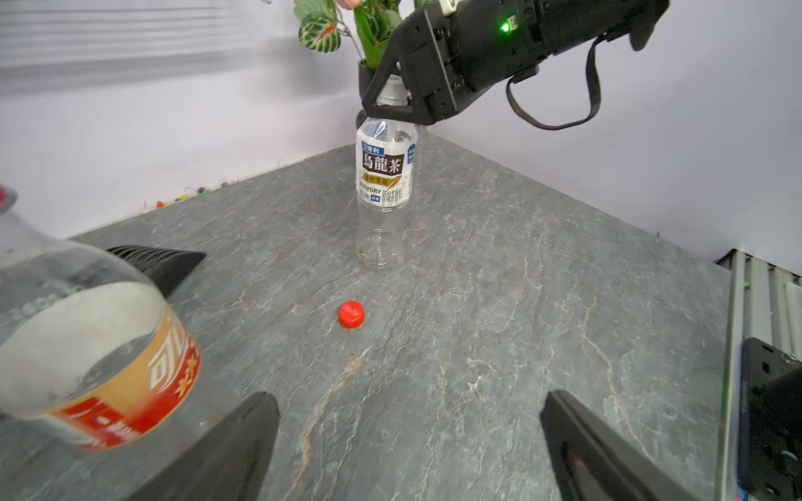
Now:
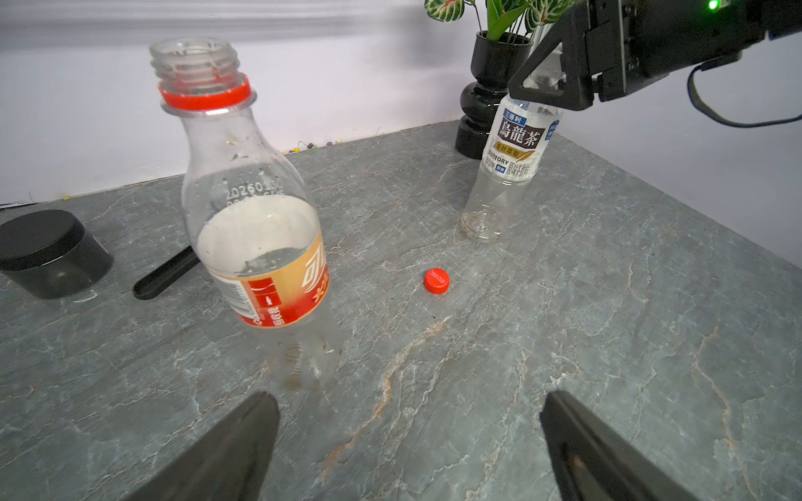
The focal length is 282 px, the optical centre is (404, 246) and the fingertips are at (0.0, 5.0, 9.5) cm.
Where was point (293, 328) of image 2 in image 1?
[157, 433]
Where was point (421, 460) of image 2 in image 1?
out of view
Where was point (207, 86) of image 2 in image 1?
out of view
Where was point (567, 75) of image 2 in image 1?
[411, 93]
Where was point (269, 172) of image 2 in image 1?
[62, 273]
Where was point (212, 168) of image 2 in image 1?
out of view
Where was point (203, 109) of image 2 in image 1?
out of view
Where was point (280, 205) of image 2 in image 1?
[93, 304]
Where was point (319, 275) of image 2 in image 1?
[178, 365]
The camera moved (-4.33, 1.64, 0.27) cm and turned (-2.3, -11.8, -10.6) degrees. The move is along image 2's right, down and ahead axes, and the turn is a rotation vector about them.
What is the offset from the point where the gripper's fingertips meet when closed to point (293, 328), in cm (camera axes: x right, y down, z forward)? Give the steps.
Match in image 1: (157, 433)
Lens distortion: small
Corrected for the turn = (157, 433) rotated by (2.3, 11.8, 10.6) degrees = (226, 357)
Shift in x = 226 - 293 = -67 px
Pixels from centre = 226 - 404 = -178 px
Depth = (focal length × move right - pixels from centre × move ahead) / shift = (282 × (-4.33) - (-178) × 0.27) / (-67) = (-1221.06 - (-48.06)) / (-67) = -1173 / (-67) = 17.5 cm
Right of the camera ≈ -7.0 cm
Down from the camera ≈ 4.8 cm
Offset = (right, down, depth) - fingertips = (-7.0, 4.8, 17.5) - (0.0, 5.0, 9.5) = (-7.0, -0.2, 8.0) cm
Between the fingers? no
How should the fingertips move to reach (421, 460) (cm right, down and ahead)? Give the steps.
Match in image 1: out of view, so can't triangulate
Depth by eye ≈ 22.3 cm
Right of the camera ≈ 1.3 cm
Down from the camera ≈ 15.9 cm
Offset = (right, down, depth) - fingertips = (1.3, 15.9, 22.3) - (0.0, 5.0, 9.5) = (1.3, 10.9, 12.8) cm
Between the fingers? no
